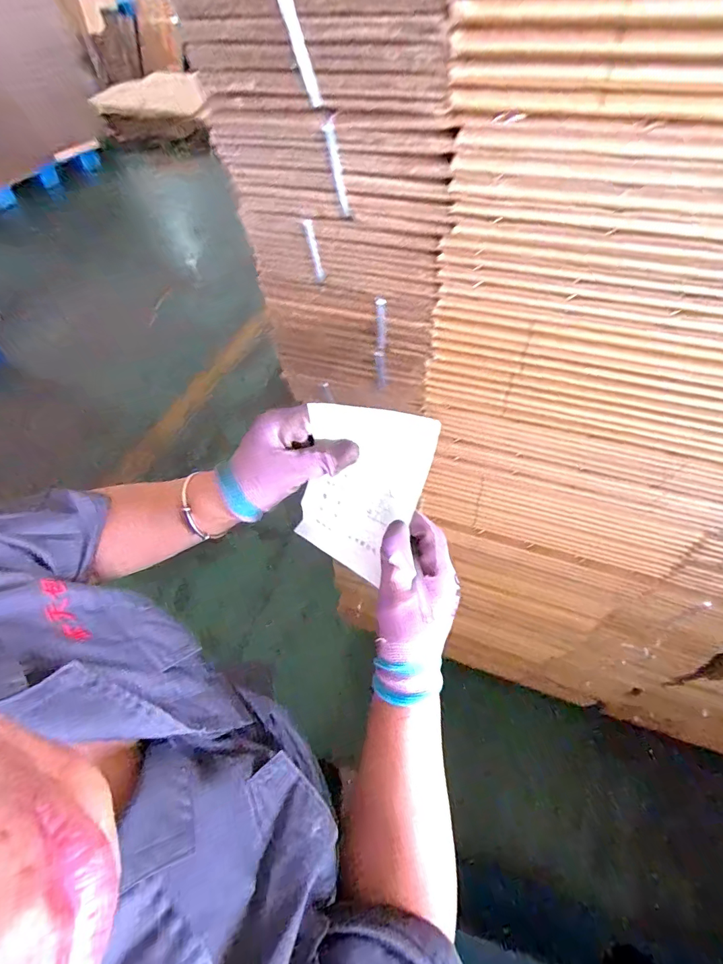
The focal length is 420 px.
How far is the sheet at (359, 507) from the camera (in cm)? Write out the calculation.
Endpoints: (395, 410), (373, 587)
True span ≈ 14.6 cm
Apparent span = √((395 - 373)² + (587 - 410)²) = 178 px
Depth = focal length × true span / apparent span = 420 × 14.6 / 178 = 34.4 cm
